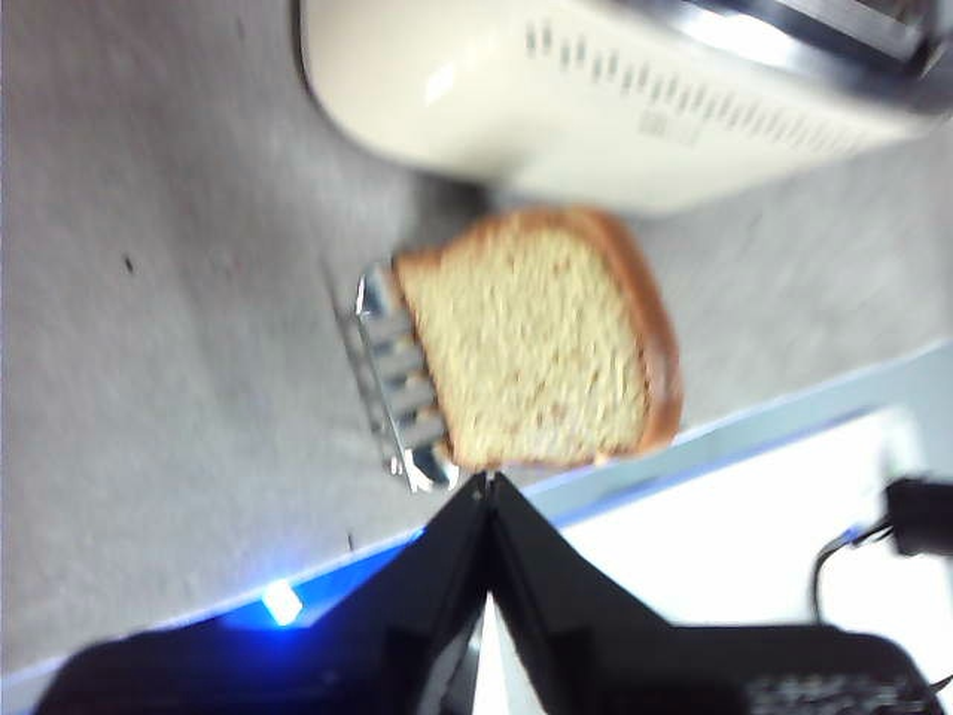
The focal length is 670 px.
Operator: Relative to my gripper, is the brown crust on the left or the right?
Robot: Right.
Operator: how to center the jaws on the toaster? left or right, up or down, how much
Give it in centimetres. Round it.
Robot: Right: 6 cm and up: 7 cm.
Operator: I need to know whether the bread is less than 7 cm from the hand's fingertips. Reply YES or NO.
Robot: NO.
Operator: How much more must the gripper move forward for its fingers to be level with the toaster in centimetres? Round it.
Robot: 18 cm.
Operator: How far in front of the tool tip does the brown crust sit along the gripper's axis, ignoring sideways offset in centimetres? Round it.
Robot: 16 cm.
